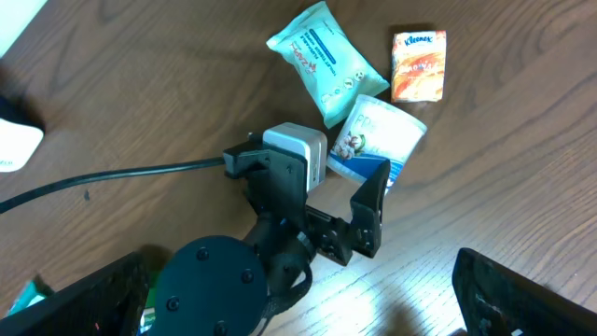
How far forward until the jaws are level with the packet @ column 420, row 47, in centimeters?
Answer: 27.6 centimeters
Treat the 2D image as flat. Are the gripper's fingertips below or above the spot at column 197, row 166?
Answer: below
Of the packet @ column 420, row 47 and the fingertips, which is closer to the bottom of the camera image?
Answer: the fingertips
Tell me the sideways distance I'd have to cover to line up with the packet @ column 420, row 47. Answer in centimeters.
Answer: 13.2 centimeters right
